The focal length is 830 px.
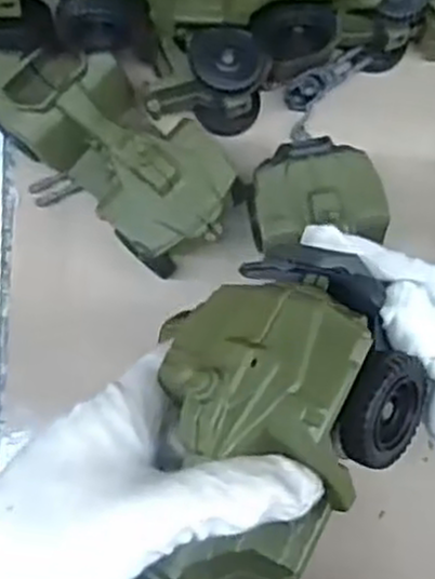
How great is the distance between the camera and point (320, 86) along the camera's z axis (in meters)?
0.580

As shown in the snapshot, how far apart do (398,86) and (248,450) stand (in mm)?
395

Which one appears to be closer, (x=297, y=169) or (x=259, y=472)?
(x=259, y=472)

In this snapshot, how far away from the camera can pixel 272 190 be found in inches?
20.34

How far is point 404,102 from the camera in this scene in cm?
60.6

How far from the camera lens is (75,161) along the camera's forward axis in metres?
0.560

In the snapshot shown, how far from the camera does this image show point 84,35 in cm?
49.3

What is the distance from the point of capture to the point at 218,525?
270 millimetres

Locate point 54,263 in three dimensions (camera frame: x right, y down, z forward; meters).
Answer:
(-0.108, -0.016, 0.577)

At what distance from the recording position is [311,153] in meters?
0.518

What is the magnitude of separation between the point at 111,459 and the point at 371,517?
1.008 ft

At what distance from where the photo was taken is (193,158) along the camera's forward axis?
51.2 cm

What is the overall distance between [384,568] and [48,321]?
281 millimetres

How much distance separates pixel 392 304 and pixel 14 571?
0.526ft

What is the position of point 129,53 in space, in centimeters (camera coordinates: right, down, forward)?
(-5.7, -15.5, 59.1)

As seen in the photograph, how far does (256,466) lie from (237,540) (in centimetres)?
4.3

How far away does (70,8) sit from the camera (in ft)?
1.560

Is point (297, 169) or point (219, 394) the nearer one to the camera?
point (219, 394)

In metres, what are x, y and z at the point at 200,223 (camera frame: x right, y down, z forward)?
(-0.009, -0.039, 0.517)

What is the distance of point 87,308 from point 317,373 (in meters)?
0.315
